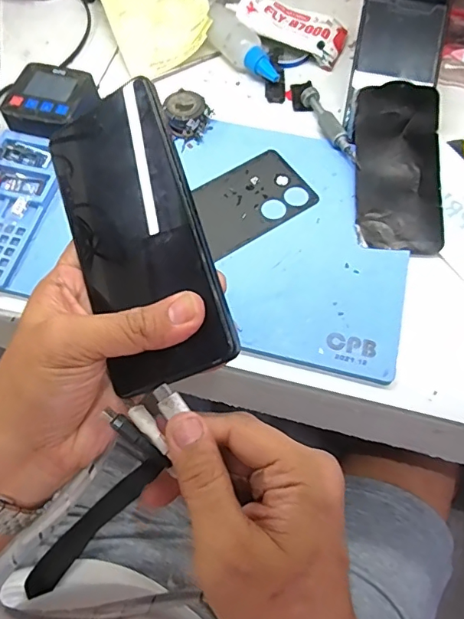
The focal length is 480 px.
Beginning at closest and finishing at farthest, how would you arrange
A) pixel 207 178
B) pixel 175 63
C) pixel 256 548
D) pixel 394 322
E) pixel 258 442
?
1. pixel 256 548
2. pixel 258 442
3. pixel 394 322
4. pixel 207 178
5. pixel 175 63

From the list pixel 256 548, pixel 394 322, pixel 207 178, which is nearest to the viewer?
pixel 256 548

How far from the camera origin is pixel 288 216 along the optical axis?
1.352ft

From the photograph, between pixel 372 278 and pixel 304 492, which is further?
pixel 372 278

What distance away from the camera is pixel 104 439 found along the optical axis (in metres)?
0.249

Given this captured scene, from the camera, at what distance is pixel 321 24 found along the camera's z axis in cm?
50.8

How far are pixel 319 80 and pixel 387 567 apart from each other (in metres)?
0.488

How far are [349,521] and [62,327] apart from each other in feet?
1.309

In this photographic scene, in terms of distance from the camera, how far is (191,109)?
1.431ft

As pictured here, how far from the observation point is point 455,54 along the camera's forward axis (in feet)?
1.583

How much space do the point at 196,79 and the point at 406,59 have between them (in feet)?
0.677

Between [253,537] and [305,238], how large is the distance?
0.849ft

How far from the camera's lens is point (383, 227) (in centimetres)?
40.2

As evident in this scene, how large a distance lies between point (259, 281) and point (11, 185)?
238mm

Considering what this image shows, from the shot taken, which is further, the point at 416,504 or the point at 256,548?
the point at 416,504

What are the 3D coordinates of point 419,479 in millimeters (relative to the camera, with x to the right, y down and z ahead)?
(206, 187, 524)

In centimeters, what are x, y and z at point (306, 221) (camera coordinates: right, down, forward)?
(6.4, -7.6, 41.0)

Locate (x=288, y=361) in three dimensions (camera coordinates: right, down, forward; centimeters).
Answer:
(4.2, 3.9, 35.7)

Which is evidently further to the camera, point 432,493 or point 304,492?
point 432,493

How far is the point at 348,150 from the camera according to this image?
17.01 inches

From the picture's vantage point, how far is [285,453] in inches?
8.91

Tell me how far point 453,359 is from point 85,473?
27.5 cm

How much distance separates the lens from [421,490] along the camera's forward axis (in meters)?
0.519
